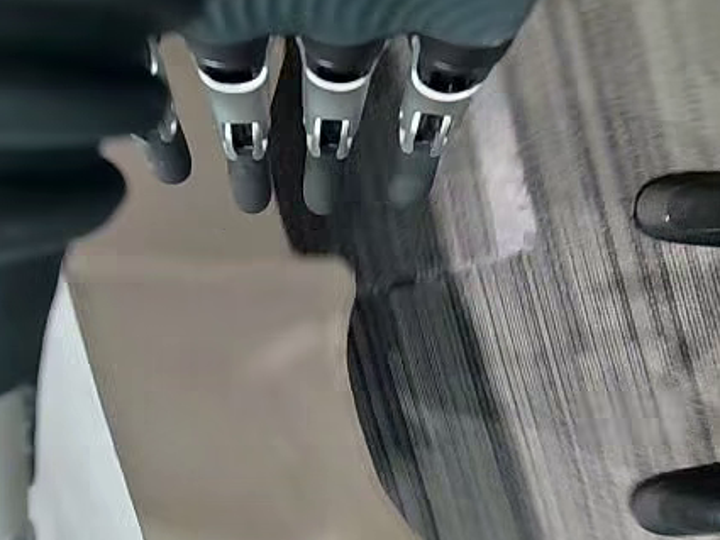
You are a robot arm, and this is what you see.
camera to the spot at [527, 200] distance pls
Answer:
roughly 628 millimetres
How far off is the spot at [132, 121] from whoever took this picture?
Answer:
roughly 60 millimetres
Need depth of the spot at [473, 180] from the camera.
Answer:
roughly 645 millimetres
